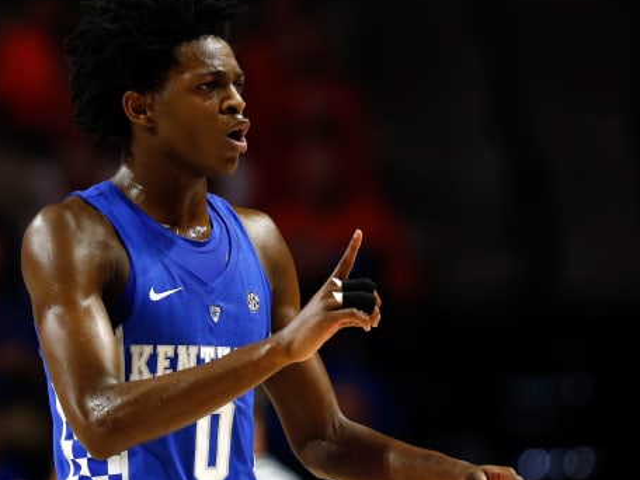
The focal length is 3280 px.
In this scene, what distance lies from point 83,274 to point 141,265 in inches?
11.7

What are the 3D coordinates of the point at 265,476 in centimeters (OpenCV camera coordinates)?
(-21, 92, 1276)

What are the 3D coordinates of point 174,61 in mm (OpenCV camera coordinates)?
(-373, -460, 8427)

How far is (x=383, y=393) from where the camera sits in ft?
63.6

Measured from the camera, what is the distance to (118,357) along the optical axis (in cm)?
785

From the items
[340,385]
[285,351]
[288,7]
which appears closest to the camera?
[285,351]

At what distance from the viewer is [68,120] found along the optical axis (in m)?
22.7

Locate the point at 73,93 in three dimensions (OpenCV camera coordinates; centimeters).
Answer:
(-66, -39, 878)

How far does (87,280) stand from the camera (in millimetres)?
7906

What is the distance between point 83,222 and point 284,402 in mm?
1196

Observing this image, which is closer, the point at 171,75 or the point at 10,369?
the point at 171,75

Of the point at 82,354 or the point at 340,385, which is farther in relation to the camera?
the point at 340,385

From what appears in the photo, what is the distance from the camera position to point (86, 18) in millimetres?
8738

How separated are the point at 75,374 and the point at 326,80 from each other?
1535 cm

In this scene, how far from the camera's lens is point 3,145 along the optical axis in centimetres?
2155

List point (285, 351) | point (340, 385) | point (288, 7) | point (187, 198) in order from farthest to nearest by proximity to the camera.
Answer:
point (288, 7) → point (340, 385) → point (187, 198) → point (285, 351)

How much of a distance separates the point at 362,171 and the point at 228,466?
14.0 metres

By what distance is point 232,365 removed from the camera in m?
7.34

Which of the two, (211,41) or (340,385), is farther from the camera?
(340,385)

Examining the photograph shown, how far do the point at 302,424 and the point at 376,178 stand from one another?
598 inches

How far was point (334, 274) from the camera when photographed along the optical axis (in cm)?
738

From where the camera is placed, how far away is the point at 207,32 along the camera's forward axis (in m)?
8.58

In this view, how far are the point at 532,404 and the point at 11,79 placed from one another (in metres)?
4.76
